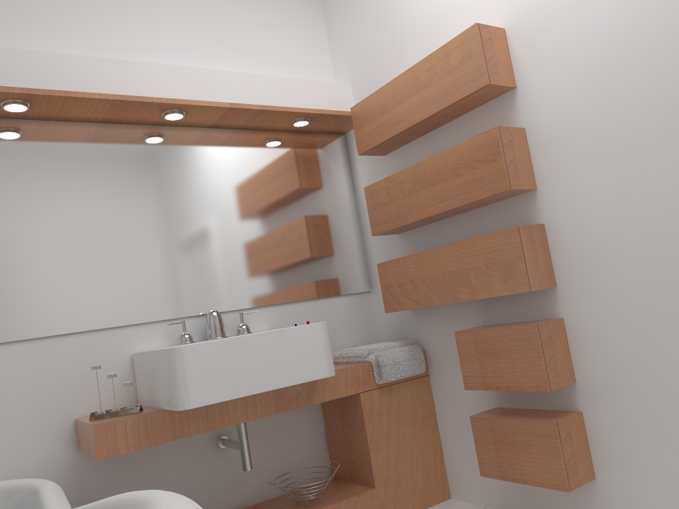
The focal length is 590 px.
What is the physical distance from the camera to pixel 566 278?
218cm

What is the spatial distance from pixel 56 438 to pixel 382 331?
1.61 m

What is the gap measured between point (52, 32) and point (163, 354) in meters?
1.50

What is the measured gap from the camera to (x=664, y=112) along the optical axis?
6.06 ft

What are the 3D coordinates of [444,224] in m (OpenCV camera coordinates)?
(0.48, -0.14, 2.69)

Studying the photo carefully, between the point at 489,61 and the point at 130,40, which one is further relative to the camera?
the point at 130,40

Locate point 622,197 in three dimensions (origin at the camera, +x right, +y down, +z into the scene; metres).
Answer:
(0.95, -0.19, 1.98)

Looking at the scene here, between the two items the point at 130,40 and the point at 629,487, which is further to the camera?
the point at 130,40

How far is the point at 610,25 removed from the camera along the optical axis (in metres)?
1.97

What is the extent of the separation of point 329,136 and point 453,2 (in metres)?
0.98

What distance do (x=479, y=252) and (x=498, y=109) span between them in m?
0.60

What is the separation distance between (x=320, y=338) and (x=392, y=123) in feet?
3.42

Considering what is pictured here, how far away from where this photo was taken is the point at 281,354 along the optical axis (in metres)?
2.23

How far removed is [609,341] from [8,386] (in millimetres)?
2196

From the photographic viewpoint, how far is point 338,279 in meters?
3.08

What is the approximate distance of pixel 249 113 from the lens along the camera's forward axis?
272 cm

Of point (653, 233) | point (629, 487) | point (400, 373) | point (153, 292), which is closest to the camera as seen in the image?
point (653, 233)

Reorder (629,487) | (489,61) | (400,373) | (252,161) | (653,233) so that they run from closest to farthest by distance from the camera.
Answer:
(653,233), (629,487), (489,61), (400,373), (252,161)

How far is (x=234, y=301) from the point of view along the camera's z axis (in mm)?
2745

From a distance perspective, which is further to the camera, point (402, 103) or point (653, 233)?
point (402, 103)

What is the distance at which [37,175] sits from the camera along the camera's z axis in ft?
7.80

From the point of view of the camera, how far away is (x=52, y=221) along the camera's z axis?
7.80 ft

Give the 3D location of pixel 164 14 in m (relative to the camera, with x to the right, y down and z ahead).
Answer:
(-0.84, -1.15, 2.82)
